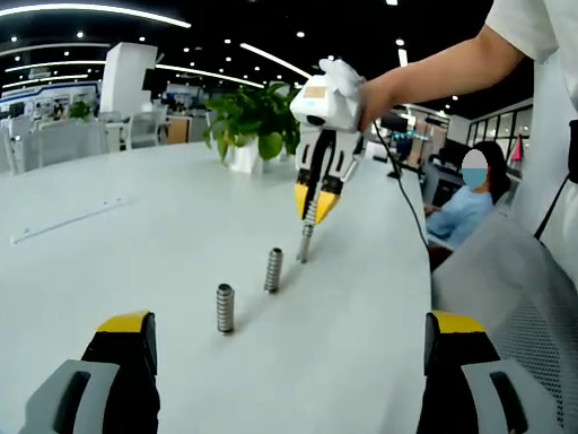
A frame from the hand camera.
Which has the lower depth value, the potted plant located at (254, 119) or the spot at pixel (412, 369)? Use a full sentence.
Between the potted plant located at (254, 119) and the spot at pixel (412, 369), the one that comes first in depth is the spot at pixel (412, 369).

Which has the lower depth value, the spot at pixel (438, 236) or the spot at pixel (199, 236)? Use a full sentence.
Between the spot at pixel (438, 236) and the spot at pixel (199, 236), the one that comes first in depth is the spot at pixel (199, 236).

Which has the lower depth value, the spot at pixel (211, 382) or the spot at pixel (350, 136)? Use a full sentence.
Between the spot at pixel (211, 382) and the spot at pixel (350, 136), the one that comes first in depth is the spot at pixel (211, 382).

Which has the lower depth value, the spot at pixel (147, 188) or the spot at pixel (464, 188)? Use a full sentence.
Between the spot at pixel (147, 188) and the spot at pixel (464, 188), the one that comes first in depth is the spot at pixel (147, 188).

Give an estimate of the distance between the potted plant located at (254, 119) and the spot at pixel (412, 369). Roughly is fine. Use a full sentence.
Going straight from the potted plant located at (254, 119) to the spot at pixel (412, 369) covers 27 in.

